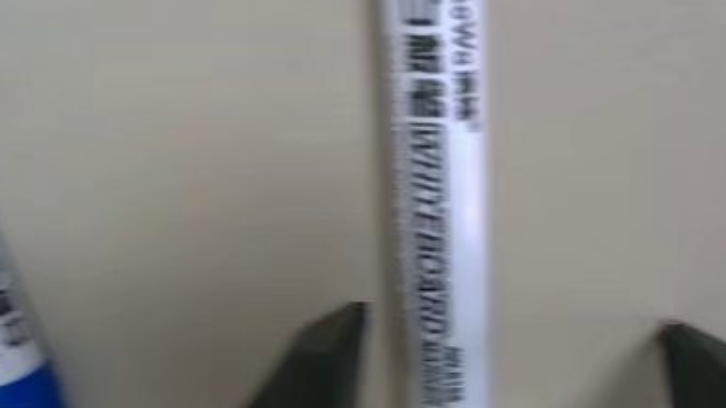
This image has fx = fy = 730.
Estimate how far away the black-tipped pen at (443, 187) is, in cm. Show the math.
Actual size: about 1.5 cm
Edge pixels: (391, 189), (486, 187)
Size in pixels = sqrt((486 - 391)^2 + (189 - 187)^2) = 95 px
Distance = focal length * actual size / size in pixels = 730 * 1.5 / 95 = 11.5 cm
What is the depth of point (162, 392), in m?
0.149
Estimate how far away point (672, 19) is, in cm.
11.1
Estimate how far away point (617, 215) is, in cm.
12.5
